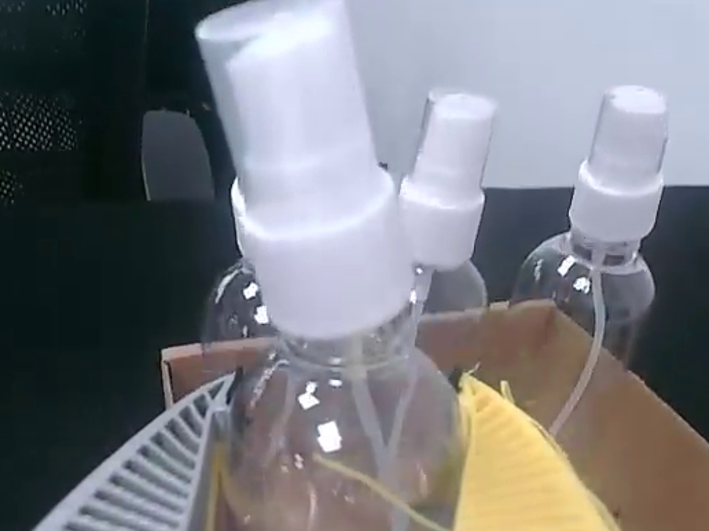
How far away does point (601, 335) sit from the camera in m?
0.190

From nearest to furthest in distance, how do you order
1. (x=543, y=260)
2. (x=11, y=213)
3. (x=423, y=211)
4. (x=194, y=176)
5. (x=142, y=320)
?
(x=423, y=211) → (x=543, y=260) → (x=142, y=320) → (x=11, y=213) → (x=194, y=176)

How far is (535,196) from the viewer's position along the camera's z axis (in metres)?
0.493

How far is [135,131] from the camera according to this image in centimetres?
44.3

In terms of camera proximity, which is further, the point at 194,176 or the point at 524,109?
the point at 524,109

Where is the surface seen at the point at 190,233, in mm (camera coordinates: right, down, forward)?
(-102, -20, 385)

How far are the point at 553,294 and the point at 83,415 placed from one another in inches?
7.47

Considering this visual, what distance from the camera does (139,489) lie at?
0.091 m

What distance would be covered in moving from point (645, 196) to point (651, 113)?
2.3 cm

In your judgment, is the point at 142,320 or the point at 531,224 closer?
the point at 142,320

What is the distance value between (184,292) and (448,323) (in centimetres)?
19.7

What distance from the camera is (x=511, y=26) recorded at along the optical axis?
3.069 feet

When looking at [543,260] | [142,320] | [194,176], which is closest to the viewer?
[543,260]

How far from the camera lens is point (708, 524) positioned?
194mm

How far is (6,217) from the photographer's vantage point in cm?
37.3

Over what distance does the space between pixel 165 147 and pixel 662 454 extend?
0.690m

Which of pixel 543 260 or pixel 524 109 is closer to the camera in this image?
pixel 543 260

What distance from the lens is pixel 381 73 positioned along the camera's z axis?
1.283 metres

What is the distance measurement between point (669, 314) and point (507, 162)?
694mm

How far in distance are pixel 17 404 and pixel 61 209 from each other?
0.171 m

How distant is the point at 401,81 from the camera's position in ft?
4.026

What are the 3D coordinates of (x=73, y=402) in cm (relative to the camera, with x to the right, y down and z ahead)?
(-11.8, 5.8, 25.8)

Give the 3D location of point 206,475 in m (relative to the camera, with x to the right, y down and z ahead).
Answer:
(-0.024, 0.034, 0.099)
